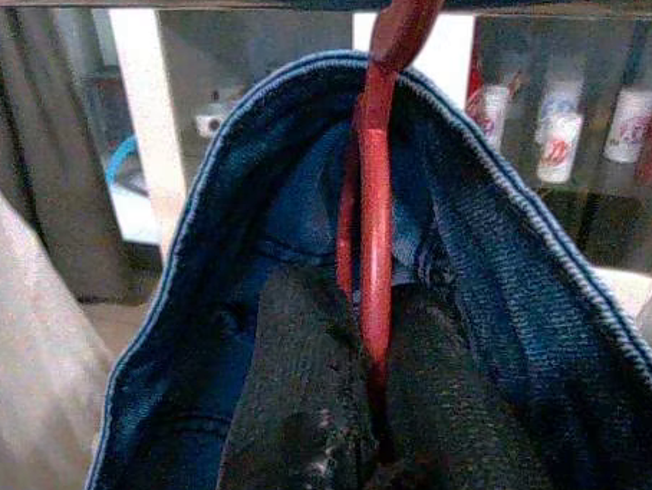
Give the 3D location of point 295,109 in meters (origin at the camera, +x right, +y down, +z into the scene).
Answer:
(-0.005, -0.023, 0.102)

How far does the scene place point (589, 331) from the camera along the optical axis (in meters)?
0.083

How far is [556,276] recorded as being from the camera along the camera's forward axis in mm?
84

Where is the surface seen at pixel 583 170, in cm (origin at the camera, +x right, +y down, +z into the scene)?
(32.7, -9.5, 74.8)

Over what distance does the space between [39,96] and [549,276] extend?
1217 mm

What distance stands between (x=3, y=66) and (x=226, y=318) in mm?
1132

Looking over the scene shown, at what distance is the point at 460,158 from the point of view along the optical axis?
0.283 ft

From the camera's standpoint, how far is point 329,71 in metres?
0.092

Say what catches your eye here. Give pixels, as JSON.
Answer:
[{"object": "red hanger", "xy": [376, 220]}]

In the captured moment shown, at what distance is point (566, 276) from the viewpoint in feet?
0.273

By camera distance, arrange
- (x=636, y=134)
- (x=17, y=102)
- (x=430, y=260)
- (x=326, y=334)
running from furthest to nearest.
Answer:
(x=17, y=102)
(x=636, y=134)
(x=430, y=260)
(x=326, y=334)

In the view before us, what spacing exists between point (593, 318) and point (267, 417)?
0.049 m

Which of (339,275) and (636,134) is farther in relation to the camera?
(636,134)

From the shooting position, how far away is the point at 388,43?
0.074m

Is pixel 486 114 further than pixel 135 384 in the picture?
Yes

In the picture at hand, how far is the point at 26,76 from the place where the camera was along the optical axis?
1074mm

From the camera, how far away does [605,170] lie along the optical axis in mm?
744

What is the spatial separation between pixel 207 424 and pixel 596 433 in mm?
90
